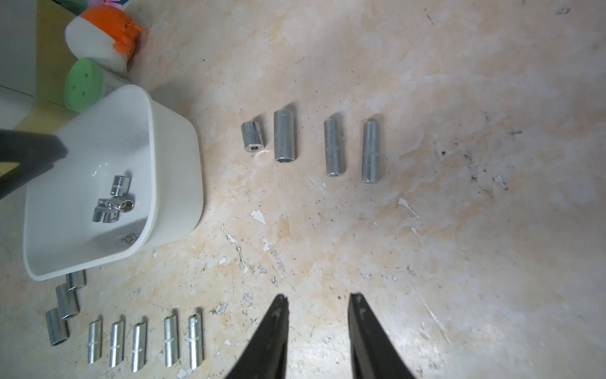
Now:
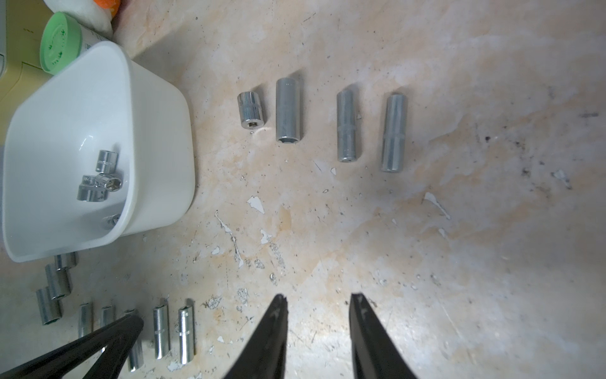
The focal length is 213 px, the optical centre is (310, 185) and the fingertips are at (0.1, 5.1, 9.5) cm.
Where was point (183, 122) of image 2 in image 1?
[192, 147]
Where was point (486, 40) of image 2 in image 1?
[437, 78]
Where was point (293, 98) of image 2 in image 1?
[288, 125]
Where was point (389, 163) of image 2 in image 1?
[368, 176]
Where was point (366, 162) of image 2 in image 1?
[350, 176]
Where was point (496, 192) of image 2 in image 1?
[453, 195]
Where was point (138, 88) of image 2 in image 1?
[158, 122]
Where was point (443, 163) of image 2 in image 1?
[411, 173]
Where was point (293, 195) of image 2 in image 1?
[290, 207]
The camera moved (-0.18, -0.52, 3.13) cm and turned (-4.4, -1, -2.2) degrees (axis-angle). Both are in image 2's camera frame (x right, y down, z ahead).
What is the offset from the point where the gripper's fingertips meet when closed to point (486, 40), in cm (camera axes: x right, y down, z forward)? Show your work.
Same point in image 1: (437, 78)
Lens distortion: small
Without the rotation = (437, 78) rotated by (4.4, 1, 2.2) degrees = (452, 61)
Parallax in x = 452 − 486 = -34 px
Pixels from centre = 452 − 310 = 142 px
Depth = (focal length × move right − pixels from centre × move ahead) ÷ parallax = (213 × (-0.18) − 142 × 3.13) ÷ (-34) = (-38.34 − 444.46) ÷ (-34) = -482.8 ÷ (-34) = 14.2 cm
Right of the camera ≈ 11.8 cm
Down from the camera ≈ -9.1 cm
From the fingertips = (right, down, depth) − fingertips = (11.8, -9.1, 14.2) − (0.1, 5.1, 9.5) = (11.7, -14.2, 4.7) cm
Would the fingertips close on that exact spot? no
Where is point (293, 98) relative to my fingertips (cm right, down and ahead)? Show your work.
Same point in image 1: (288, 125)
Lens distortion: small
Without the rotation = (288, 125) rotated by (4.4, 1, 2.2) degrees = (294, 106)
Parallax in y = 106 − 98 = 8 px, too small to triangulate
Depth ≈ 16.9 cm
Right of the camera ≈ -1.3 cm
Down from the camera ≈ -6.5 cm
From the fingertips = (right, down, depth) − fingertips = (-1.3, -6.5, 16.9) − (0.1, 5.1, 9.5) = (-1.4, -11.6, 7.4) cm
Would the fingertips close on that exact spot? no
